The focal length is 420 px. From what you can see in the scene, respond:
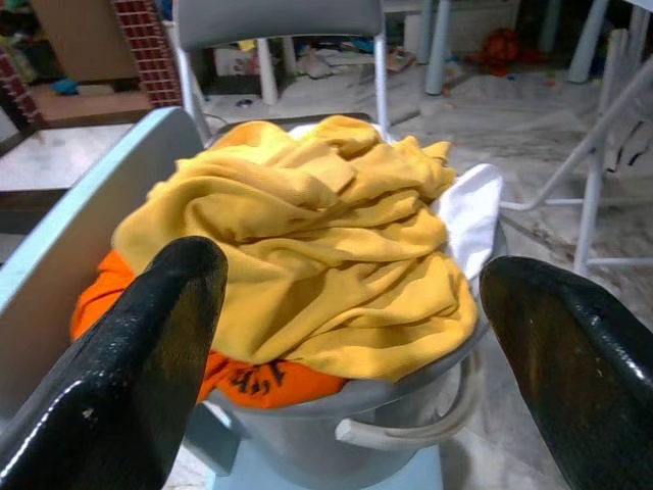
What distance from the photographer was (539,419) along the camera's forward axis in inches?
3.20

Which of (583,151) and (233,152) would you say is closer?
(233,152)

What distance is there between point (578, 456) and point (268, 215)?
192mm

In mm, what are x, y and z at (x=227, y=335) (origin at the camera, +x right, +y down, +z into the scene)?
(-60, 53, 241)

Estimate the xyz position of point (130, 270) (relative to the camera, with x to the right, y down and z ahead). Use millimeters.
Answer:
(-141, 18, 291)

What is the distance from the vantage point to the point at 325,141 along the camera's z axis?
0.309m

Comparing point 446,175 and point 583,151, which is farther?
point 583,151

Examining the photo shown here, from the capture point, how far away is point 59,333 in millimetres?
296

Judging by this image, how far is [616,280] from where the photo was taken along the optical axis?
107.1cm

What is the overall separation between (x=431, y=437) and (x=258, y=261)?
179mm

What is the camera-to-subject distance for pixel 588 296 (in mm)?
70

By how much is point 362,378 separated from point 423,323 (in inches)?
2.15

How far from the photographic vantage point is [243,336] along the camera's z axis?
0.238 metres

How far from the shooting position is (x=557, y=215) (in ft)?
4.146

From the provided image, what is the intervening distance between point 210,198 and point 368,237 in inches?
4.18

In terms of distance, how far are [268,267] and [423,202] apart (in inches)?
6.67

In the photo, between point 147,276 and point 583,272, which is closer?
point 147,276

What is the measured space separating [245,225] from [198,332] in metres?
0.157

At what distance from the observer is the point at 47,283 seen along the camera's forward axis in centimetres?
29.7

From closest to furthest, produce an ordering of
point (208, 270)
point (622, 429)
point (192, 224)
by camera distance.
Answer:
point (622, 429) < point (208, 270) < point (192, 224)

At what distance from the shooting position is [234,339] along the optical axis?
24.0 centimetres

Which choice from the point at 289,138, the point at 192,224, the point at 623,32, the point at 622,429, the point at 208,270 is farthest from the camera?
the point at 623,32

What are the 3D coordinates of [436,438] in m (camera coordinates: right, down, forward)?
(0.076, 0.139, 0.296)
